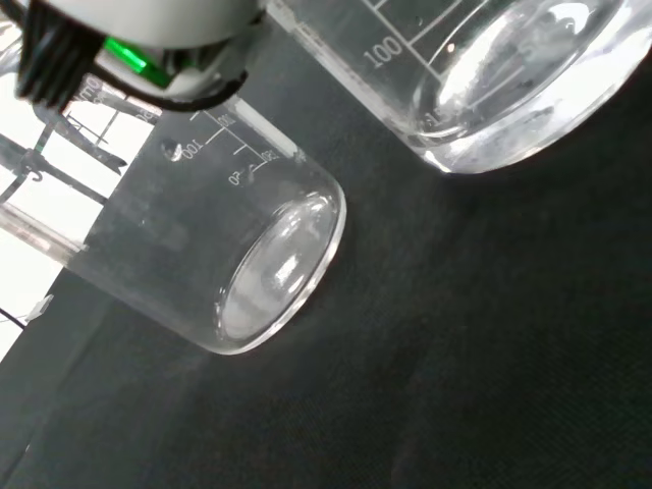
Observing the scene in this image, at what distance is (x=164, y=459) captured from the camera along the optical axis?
0.547ft

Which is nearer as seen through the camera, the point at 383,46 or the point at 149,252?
the point at 383,46

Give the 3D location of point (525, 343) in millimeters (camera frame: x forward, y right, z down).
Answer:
(98, 31, 15)

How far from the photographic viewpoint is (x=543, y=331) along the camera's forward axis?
9.7cm

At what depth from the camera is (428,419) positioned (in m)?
0.104

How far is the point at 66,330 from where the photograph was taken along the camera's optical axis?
34.6cm

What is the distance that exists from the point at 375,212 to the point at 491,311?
0.059 meters

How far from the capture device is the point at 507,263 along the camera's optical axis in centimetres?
11.2

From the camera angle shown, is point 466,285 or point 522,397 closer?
point 522,397

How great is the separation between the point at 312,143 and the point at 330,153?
0.022 metres

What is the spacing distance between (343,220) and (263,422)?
0.190ft

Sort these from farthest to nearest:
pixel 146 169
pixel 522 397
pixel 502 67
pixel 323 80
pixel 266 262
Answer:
1. pixel 323 80
2. pixel 266 262
3. pixel 146 169
4. pixel 502 67
5. pixel 522 397

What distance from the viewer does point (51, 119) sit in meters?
0.139

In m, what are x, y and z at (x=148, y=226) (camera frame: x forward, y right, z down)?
(0.155, -0.045, -0.005)

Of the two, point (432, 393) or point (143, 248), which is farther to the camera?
point (143, 248)

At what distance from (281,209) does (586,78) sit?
0.285ft

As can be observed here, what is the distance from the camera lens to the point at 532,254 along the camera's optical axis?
0.356 ft

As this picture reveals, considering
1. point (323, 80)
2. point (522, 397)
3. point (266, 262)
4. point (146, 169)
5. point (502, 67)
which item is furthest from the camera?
point (323, 80)

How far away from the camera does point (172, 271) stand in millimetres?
162

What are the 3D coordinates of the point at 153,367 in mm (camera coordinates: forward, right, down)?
(214, -60, 42)

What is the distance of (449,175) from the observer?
0.474 feet

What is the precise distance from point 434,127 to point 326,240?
0.053 m
